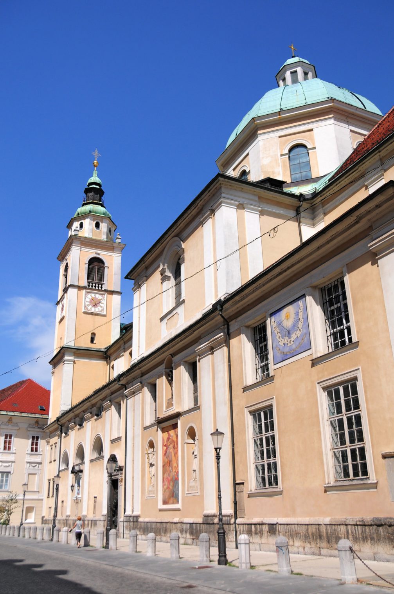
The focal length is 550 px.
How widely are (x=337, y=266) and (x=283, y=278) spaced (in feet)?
7.07

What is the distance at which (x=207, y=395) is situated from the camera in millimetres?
19062

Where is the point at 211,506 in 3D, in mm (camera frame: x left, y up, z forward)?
(-472, -6834, 17891)

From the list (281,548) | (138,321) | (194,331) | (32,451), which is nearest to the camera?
(281,548)

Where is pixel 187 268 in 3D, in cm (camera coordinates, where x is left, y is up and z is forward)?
(41, 119, 2297)

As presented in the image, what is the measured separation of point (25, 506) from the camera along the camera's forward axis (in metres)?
48.3

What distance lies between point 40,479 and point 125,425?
91.2ft

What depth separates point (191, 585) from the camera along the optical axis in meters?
9.67

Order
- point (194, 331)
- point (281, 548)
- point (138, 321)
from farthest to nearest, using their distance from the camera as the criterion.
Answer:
point (138, 321), point (194, 331), point (281, 548)

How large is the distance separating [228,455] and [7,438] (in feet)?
126

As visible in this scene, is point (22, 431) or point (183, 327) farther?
point (22, 431)

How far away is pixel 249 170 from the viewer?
1046 inches

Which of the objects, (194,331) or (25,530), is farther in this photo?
(25,530)

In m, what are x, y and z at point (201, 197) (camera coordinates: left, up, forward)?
(-0.19, 3.98, 21.88)

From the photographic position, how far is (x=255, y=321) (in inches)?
681

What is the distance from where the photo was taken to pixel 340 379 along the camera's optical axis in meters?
13.1

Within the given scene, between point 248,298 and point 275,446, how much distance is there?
15.2ft

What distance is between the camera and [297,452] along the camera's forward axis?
556 inches

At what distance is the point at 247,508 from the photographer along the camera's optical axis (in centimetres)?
1602

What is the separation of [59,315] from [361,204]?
3664 centimetres

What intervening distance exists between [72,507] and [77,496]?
3.70 feet

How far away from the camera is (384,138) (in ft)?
58.9

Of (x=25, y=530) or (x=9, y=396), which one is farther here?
(x=9, y=396)
